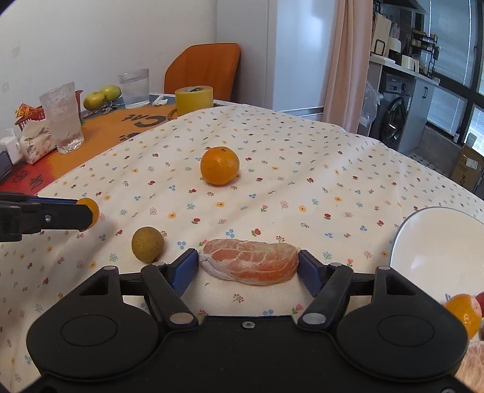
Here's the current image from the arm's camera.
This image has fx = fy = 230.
Moving sideways at a steady speed, the white plate seen at (437, 250) would exit the picture quickest by heading which way, left or right?
right
If arms enter from the left and right edges of the photo and the nearer arm always does the grasp, should the left arm take the white plate seen at (437, 250)?
no
To slide the small brownish-green round fruit seen at (147, 242) toward the centre of the photo, which side of it should I push, left or right?
left
